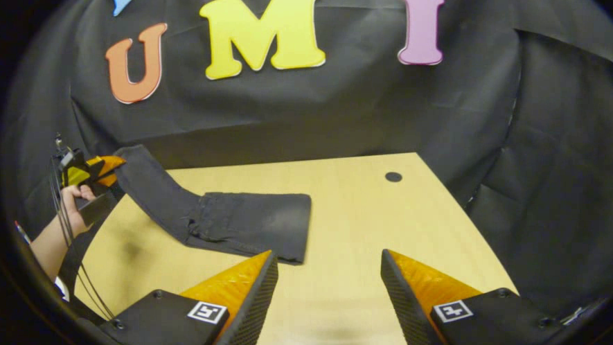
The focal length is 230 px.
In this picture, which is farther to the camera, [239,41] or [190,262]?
[239,41]

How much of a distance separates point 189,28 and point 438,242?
3.047ft

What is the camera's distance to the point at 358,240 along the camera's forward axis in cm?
43.7

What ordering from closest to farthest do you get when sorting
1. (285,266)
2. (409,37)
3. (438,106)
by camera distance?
(285,266)
(409,37)
(438,106)

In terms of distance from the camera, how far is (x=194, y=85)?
22.73 inches

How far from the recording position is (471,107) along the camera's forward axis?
0.57 metres

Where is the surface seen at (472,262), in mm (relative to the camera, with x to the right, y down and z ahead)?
(323, 211, 314)

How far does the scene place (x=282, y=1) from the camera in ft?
1.40

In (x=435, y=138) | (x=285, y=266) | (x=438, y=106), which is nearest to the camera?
(x=285, y=266)

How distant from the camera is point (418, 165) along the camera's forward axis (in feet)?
2.13

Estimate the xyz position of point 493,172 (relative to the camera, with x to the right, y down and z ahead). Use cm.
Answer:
(76.3, 1.0, 67.5)

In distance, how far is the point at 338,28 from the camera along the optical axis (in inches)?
18.55

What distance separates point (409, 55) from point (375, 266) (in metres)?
0.62

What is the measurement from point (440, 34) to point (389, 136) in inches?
16.65

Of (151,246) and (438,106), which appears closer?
(151,246)

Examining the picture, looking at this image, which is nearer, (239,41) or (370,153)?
(239,41)

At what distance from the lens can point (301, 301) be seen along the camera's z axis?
1.077 ft

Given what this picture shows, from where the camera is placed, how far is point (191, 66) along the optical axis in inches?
21.28

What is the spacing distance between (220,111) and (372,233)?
57.2 cm

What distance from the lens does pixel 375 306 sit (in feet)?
0.97

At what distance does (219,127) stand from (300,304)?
23.40 inches

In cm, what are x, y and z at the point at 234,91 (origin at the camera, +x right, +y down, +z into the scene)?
(-21.7, -26.4, 59.0)

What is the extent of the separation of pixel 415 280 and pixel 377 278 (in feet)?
0.99
